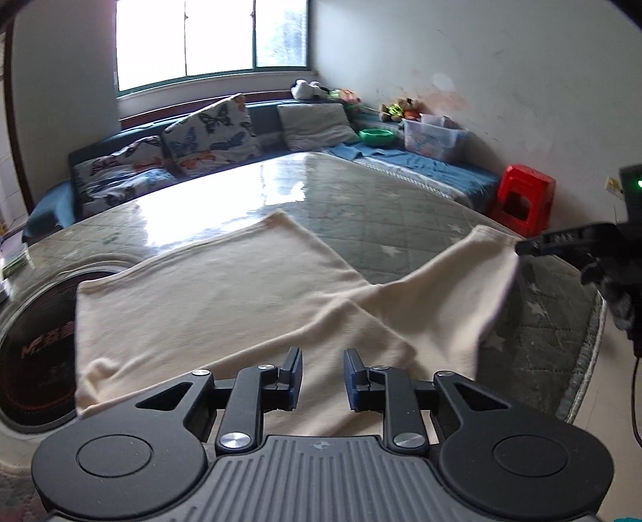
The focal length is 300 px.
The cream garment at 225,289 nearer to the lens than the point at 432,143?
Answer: Yes.
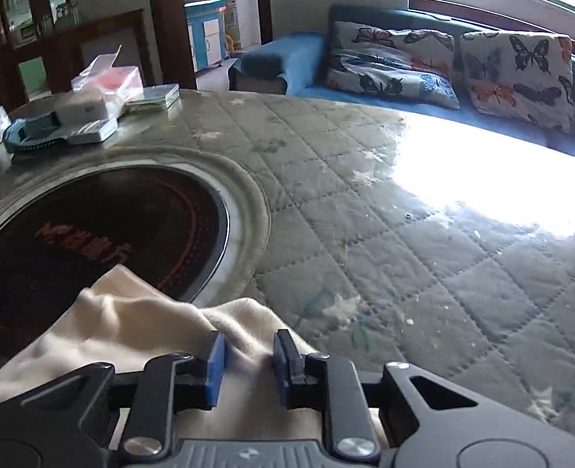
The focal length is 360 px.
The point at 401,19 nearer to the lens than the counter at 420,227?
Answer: No.
